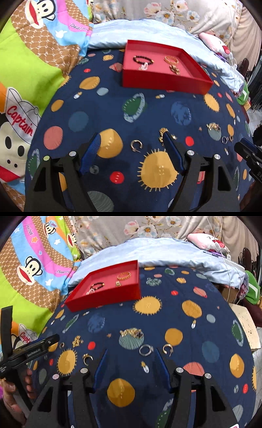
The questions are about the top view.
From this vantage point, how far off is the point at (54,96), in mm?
200 mm
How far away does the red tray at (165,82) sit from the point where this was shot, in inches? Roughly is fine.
8 in
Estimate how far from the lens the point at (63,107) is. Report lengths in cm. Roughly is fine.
18 cm
